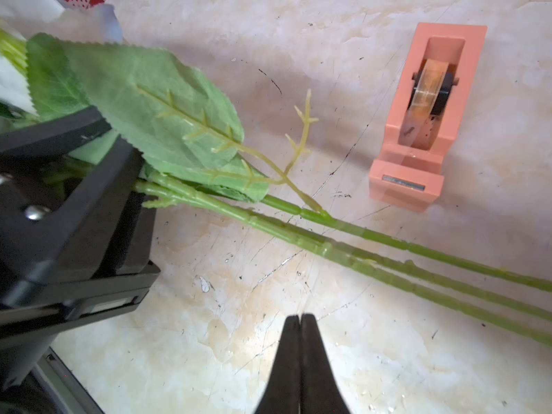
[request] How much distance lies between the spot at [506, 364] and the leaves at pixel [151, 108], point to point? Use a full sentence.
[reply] The distance from the spot at [506, 364] to the leaves at pixel [151, 108] is 10.0 inches.
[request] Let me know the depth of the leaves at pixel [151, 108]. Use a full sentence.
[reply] The photo places the leaves at pixel [151, 108] at a depth of 3.7 inches.
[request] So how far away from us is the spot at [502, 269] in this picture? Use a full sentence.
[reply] The estimated depth of the spot at [502, 269] from the camera is 6.1 inches.
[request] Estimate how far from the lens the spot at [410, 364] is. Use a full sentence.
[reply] From the lens, the spot at [410, 364] is about 6.6 inches away.
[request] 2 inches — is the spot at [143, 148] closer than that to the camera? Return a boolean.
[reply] False
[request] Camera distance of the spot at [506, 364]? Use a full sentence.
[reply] The spot at [506, 364] lies at roughly 5.7 inches from the camera.
